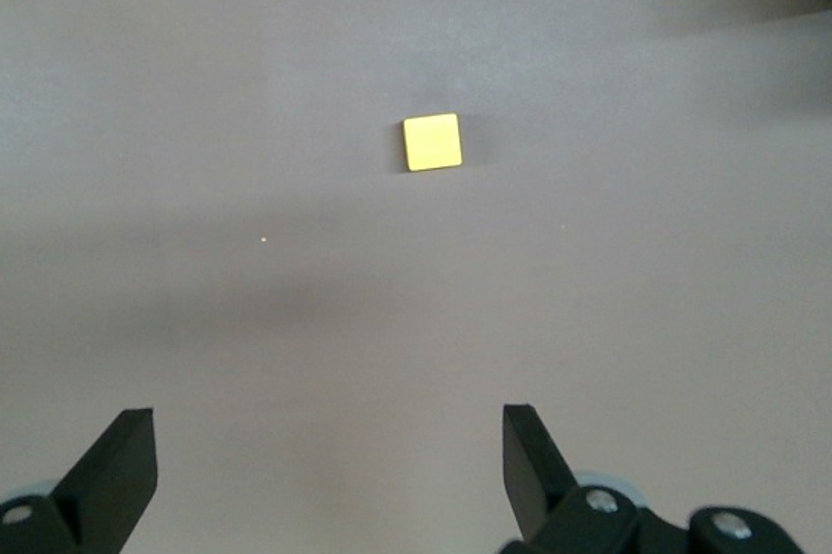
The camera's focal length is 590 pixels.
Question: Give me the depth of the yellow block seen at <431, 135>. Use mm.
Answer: It's 567 millimeters away.

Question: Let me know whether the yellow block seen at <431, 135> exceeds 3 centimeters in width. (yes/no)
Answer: Yes.

